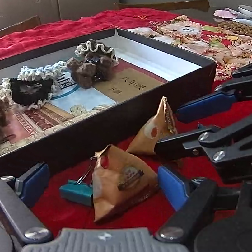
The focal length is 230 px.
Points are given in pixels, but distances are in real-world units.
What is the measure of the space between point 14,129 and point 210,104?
193 mm

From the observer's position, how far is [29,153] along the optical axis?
15.7cm

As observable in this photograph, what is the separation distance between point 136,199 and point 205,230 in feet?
0.318

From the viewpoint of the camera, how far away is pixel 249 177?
0.115m

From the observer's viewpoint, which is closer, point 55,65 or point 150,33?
point 55,65

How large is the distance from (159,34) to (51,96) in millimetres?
323

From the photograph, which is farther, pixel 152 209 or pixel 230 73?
pixel 230 73

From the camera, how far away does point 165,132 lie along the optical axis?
0.185m

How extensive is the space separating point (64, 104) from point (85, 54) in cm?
9.5

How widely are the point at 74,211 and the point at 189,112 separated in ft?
0.425

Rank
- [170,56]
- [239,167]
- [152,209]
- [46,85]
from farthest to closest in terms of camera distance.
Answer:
1. [170,56]
2. [46,85]
3. [152,209]
4. [239,167]

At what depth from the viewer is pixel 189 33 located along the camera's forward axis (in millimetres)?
481

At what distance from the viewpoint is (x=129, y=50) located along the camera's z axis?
382 mm

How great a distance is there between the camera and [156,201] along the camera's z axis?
0.164m

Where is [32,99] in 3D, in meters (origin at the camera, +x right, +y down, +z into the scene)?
(-0.107, -0.030, 0.251)

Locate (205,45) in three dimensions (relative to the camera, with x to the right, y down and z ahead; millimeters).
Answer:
(162, -157, 427)

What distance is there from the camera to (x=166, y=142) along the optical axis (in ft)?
0.560

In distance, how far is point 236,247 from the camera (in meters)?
0.053

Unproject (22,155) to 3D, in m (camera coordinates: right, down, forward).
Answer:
(-0.074, 0.022, 0.155)

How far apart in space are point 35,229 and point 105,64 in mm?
254

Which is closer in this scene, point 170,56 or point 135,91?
point 135,91

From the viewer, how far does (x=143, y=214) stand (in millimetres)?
157

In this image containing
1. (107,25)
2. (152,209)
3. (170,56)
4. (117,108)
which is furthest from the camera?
(107,25)
